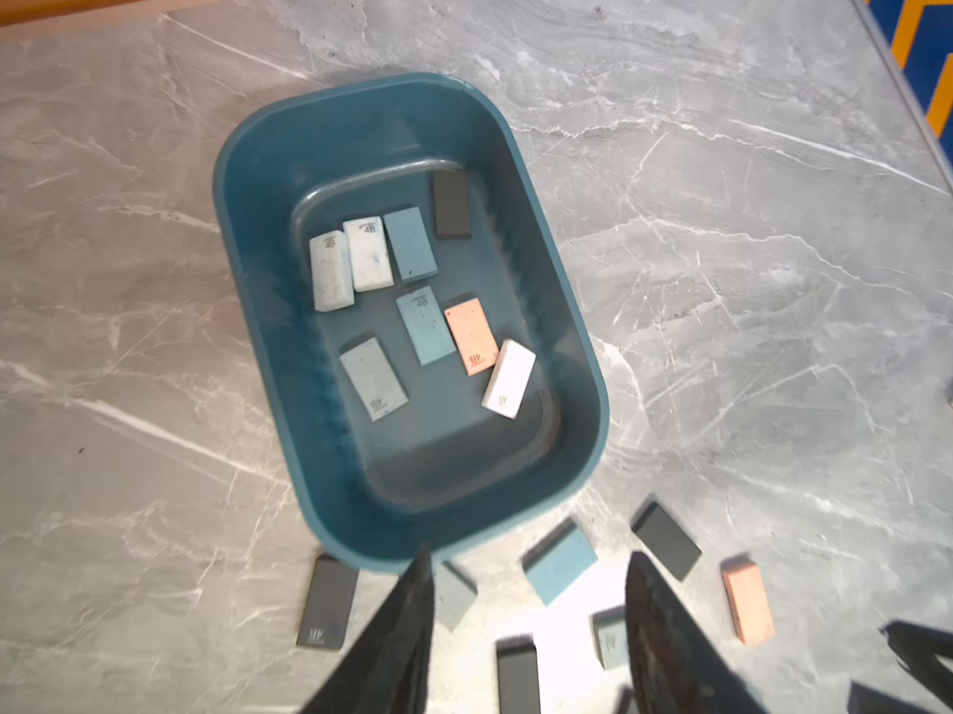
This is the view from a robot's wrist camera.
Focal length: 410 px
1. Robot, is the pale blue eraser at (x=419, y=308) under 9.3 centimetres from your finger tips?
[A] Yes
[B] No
[B] No
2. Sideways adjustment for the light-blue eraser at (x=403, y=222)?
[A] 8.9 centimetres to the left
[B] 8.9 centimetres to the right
[A] 8.9 centimetres to the left
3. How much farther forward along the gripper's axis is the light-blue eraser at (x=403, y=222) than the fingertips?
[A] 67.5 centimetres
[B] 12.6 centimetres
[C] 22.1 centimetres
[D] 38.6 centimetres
[C] 22.1 centimetres
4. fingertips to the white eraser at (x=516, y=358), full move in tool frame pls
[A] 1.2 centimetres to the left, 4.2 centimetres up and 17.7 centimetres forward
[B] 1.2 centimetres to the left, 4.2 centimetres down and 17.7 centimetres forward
[B] 1.2 centimetres to the left, 4.2 centimetres down and 17.7 centimetres forward
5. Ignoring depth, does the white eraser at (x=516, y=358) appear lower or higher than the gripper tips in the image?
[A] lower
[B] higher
[B] higher
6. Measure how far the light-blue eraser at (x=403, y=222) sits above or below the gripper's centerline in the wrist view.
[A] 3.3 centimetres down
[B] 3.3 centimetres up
[B] 3.3 centimetres up
